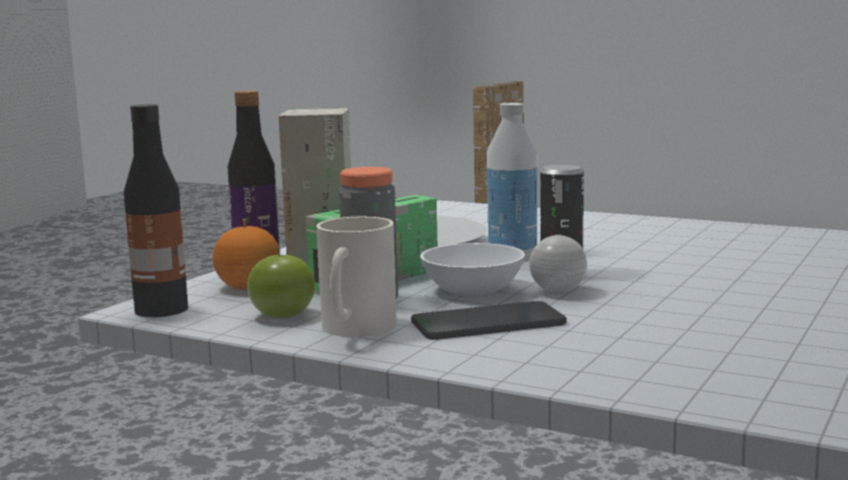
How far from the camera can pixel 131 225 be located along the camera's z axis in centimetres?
110.4

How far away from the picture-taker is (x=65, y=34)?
6181mm

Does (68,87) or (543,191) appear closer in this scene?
(543,191)

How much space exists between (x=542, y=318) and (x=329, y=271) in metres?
0.23

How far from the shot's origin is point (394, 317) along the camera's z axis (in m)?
1.06

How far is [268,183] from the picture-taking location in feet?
4.19

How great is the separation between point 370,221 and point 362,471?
1.60 m

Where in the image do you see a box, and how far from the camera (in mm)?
(311, 168), 1238 mm

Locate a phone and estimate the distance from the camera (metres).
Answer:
(487, 320), 1.049 metres

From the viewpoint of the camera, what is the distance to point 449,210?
1.69m

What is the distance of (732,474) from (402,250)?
157.7 centimetres

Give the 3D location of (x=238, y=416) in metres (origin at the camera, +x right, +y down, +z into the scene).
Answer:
(-0.539, 0.512, 2.942)

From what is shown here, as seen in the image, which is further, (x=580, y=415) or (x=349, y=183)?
(x=349, y=183)

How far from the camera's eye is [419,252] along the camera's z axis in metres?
1.27

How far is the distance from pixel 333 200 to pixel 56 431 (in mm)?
1962

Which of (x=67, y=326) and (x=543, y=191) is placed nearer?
(x=543, y=191)

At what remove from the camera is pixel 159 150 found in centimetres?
110.4

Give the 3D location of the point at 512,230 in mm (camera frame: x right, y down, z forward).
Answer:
(115, -12, 1320)

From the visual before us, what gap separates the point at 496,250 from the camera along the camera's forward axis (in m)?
1.23
